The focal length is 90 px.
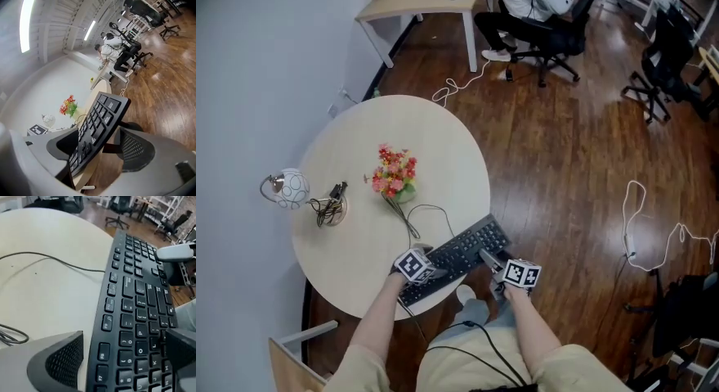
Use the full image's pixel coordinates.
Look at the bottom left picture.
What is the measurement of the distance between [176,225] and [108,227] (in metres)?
2.71

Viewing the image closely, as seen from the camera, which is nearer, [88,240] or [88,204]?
[88,240]

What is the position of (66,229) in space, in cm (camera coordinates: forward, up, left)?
(21.3, 16.1, 8.9)

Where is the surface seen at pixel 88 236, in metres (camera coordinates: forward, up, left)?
(0.208, 0.136, 0.030)

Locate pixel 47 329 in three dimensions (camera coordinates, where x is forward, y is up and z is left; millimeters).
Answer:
(109, -42, 61)

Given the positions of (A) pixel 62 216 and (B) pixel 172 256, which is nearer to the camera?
(B) pixel 172 256

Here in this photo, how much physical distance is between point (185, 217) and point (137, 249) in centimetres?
410.3

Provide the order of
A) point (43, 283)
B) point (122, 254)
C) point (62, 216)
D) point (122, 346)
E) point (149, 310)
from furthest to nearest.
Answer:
1. point (62, 216)
2. point (122, 254)
3. point (43, 283)
4. point (149, 310)
5. point (122, 346)

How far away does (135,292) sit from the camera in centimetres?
12.6

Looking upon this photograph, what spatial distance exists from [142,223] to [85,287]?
4257mm

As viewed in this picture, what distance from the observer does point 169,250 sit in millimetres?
124

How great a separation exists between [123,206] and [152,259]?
81.90 inches

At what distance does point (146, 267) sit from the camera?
155mm

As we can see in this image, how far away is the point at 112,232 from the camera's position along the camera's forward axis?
177.1 centimetres

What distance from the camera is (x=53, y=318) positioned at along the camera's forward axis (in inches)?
4.57

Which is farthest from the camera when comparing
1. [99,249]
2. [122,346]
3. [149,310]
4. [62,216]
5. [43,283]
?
[62,216]

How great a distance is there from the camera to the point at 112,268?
142mm

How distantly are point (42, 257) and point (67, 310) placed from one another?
0.364ft

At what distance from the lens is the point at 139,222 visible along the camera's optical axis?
282.1 cm

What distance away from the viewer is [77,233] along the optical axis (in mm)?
209

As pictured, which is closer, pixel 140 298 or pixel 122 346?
pixel 122 346

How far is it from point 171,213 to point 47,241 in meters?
5.45

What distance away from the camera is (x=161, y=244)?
2.25m
